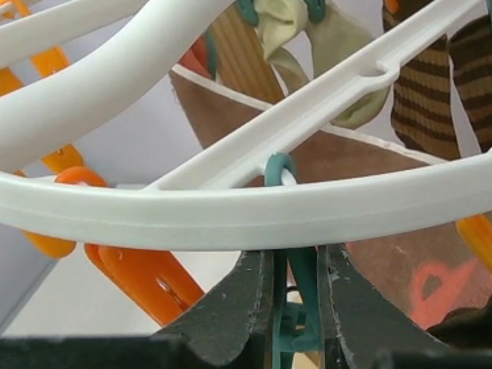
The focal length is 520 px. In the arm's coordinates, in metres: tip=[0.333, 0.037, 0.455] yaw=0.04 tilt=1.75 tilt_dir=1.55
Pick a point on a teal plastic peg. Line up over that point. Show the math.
Teal plastic peg: at (288, 336)
Going straight down, the gripper lands at: (301, 239)
Error right in the image ≈ -0.005 m
Error up in the image ≈ -0.029 m
Image right, in the arm's axes = (cos(yaw), sin(yaw)) = (cos(0.04), sin(0.04)) = (0.999, 0.040)
Image up, in the arm's axes = (-sin(yaw), cos(yaw)) = (-0.040, 0.999)
Move = error right × image right + error up × image up = -0.005 × (0.999, 0.040) + (-0.029) × (-0.040, 0.999) = (-0.004, -0.029) m
Target = tip + move = (0.333, 0.037) + (-0.004, -0.029) = (0.329, 0.008) m
Distance to move = √((-0.004)² + (-0.029)²) = 0.029 m
Already lined up (within 0.02 m)? 0.029 ≥ 0.02, so no
